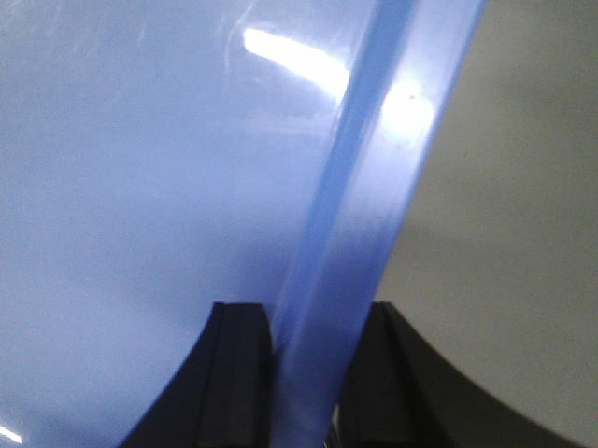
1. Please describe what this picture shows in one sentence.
A blurry close-up shows the dark fingers of a gripper at the curved rim of a glossy blue object, with a plain grey-brown surface to the right.
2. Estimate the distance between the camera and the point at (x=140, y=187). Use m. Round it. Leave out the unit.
0.15
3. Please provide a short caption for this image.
Dark gripper at a glossy blue rim
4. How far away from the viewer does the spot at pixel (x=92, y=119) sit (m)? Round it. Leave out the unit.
0.15
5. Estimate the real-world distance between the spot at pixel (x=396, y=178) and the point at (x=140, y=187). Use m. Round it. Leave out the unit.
0.09
